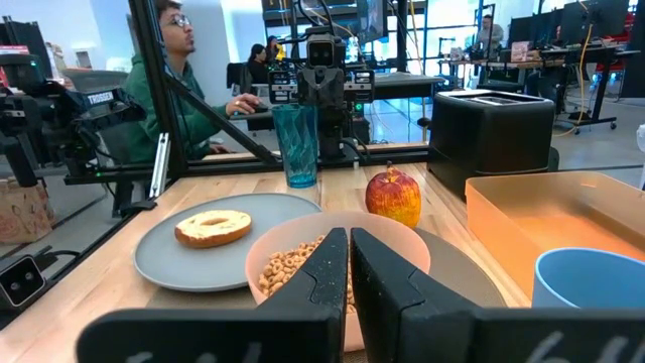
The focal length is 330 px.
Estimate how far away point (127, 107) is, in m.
0.81
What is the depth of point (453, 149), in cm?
57.5
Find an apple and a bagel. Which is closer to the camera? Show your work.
Apple: pixel (393, 195), depth ≈ 41.9 cm
Bagel: pixel (216, 227), depth ≈ 47.2 cm
Comparison: 41.9 < 47.2
Closer to the camera: apple
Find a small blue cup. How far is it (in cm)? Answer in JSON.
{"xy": [588, 277], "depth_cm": 22.9}
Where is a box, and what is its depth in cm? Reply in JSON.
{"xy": [25, 210], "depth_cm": 232.2}
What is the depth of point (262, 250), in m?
0.35
